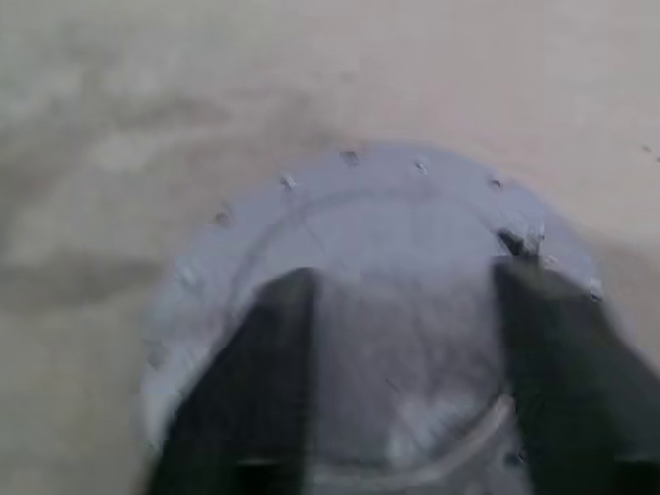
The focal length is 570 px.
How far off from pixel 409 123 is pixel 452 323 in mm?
119

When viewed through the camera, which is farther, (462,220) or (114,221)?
(114,221)

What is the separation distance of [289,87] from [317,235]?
136mm

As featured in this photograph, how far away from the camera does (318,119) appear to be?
0.212 m

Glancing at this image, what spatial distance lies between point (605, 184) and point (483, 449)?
0.354 feet

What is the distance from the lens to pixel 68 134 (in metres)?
0.234

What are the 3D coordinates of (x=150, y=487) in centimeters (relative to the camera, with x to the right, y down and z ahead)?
(-1.9, 2.5, 6.1)

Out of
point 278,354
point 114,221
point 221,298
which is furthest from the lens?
point 114,221

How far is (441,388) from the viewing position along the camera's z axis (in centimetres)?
9.1

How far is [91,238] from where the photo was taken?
0.636 ft

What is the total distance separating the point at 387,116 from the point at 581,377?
15.0cm

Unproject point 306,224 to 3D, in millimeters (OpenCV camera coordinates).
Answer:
(-4, -4, 110)

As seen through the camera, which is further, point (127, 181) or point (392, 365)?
point (127, 181)

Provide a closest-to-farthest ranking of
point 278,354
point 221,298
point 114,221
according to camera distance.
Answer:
point 278,354, point 221,298, point 114,221

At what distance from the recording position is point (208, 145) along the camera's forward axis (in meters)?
0.215

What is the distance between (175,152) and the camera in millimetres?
216

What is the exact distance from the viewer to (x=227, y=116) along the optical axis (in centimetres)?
22.4

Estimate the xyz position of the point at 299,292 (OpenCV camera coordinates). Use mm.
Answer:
(-5, 7, 97)

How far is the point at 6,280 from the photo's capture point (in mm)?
187

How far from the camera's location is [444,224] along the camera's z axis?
10.7cm

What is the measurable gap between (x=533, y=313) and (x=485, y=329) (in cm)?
1.1

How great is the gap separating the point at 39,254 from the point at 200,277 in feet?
0.358
